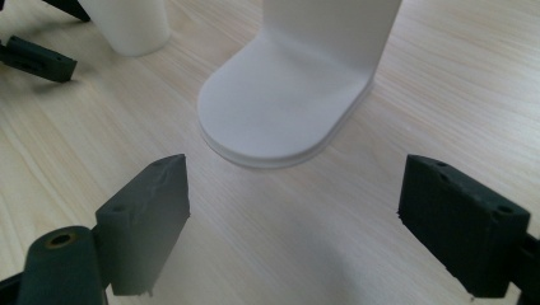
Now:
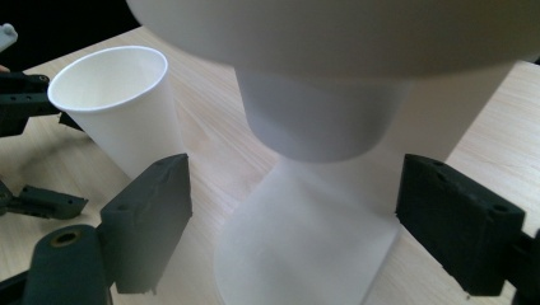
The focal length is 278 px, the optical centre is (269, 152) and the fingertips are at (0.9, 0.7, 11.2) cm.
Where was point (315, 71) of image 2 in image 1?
out of view
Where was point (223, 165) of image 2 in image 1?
[206, 41]
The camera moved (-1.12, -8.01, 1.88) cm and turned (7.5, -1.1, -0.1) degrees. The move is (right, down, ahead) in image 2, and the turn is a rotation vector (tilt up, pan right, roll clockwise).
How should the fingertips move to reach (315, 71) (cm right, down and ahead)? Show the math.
In image 1: out of view, so can't triangulate
Estimated depth ≈ 8.7 cm
Right of the camera = (x - centre x) · depth / focal length = (315 - 269) · 8.7 / 278 = 1.4 cm
Down from the camera = (y - centre y) · depth / focal length = (71 - 152) · 8.7 / 278 = -2.5 cm
From the fingertips = (right, down, depth) - fingertips = (1.4, -2.5, 8.7) - (0.9, 0.7, 11.2) = (0.5, -3.2, -2.5) cm
If I closed now, would that point be between the fingertips? no
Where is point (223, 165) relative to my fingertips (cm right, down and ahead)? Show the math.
In image 1: (206, 41)
Lens distortion: small
Corrected for the turn = (206, 41) rotated by (-7.5, 1.1, 0.1) degrees = (214, 82)
Shift in y = 82 - 165 = -83 px
Pixels from centre = 82 - 152 = -70 px
Depth = (focal length · move down - pixels from centre · move ahead) / shift = (278 · (-8.01) - (-70) · 1.88) / (-83) = (-2226.78 - (-131.6)) / (-83) = -2095.18 / (-83) = 25.2 cm
Right of the camera = (x - centre x) · depth / focal length = (223 - 269) · 25.2 / 278 = -4.2 cm
Down from the camera = (y - centre y) · depth / focal length = (165 - 152) · 25.2 / 278 = 1.2 cm
From the fingertips = (right, down, depth) - fingertips = (-4.2, 1.2, 25.2) - (0.9, 0.7, 11.2) = (-5.1, 0.5, 14.0) cm
If I closed now, would that point be between the fingertips? no
